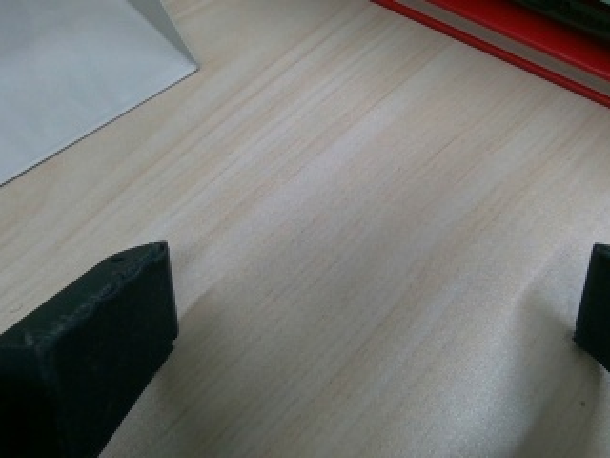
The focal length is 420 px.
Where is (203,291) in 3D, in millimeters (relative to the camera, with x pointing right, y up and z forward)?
(-25, -15, 103)

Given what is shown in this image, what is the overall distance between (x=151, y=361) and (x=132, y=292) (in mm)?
15

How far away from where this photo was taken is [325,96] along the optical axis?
12.9 centimetres

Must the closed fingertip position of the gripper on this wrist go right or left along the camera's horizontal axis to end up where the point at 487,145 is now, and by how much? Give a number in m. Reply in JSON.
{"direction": "right", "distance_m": 0.034}

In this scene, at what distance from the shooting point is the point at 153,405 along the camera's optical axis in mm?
92

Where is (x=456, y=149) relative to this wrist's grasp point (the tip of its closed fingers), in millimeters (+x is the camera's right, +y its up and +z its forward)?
(25, 30, 4)

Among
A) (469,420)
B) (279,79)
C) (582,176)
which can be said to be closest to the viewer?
(469,420)

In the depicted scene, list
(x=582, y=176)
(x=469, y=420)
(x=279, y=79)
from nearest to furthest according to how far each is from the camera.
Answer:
(x=469, y=420) < (x=582, y=176) < (x=279, y=79)

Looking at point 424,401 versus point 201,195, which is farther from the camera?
point 201,195

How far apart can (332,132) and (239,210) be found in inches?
1.43

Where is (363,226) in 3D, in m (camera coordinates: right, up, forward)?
(0.015, 0.001, 0.108)

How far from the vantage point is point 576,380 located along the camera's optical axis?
87 mm

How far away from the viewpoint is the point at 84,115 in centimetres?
13.1

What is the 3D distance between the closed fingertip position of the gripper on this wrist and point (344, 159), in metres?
0.029

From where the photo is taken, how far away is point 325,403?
0.089 meters

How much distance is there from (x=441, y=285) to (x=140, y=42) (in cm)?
12.5

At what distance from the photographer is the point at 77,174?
122mm

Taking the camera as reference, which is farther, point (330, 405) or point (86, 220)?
point (86, 220)

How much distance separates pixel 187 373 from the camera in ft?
0.311

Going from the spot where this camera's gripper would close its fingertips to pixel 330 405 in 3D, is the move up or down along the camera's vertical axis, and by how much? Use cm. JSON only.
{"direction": "down", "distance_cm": 3.1}

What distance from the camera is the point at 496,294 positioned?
3.81 inches

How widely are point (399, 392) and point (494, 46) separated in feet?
0.365

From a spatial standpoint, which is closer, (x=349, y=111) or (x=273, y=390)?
(x=273, y=390)

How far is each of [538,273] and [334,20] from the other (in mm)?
108

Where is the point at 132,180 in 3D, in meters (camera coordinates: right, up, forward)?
(-0.048, 0.014, 0.119)

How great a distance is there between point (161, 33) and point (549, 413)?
0.520ft

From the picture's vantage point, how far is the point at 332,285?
0.332ft
